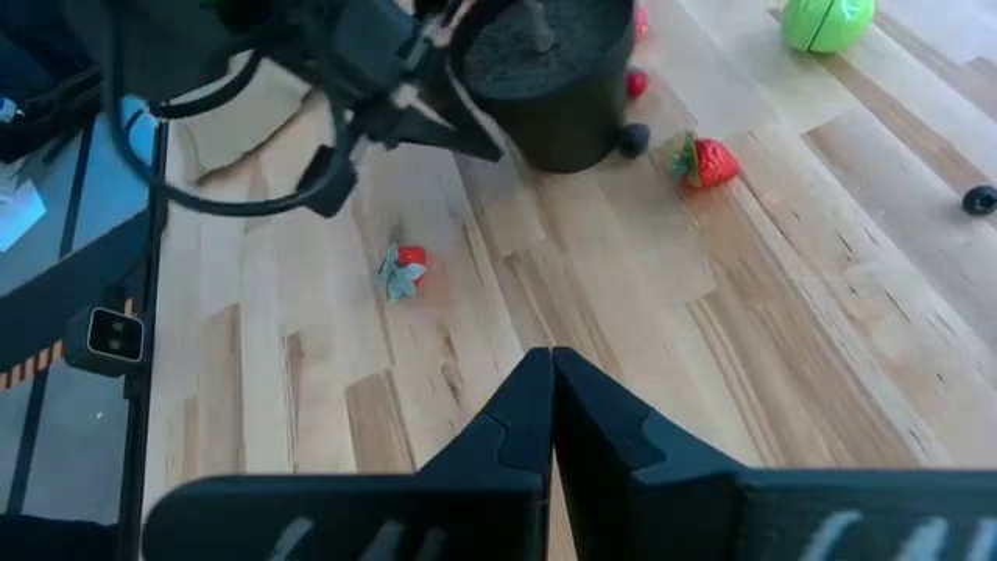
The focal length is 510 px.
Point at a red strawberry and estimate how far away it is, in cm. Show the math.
Location: (708, 165)
Edges: (676, 156), (737, 173)
Size in the image = √((737 − 676)² + (173 − 156)²) = 63 px
Real size ≈ 3.9 cm
Distance = focal length × real size ÷ size in the image = 510 × 3.9 ÷ 63 = 31.6 cm
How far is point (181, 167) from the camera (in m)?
0.543
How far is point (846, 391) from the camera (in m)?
0.260
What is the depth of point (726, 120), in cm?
35.0
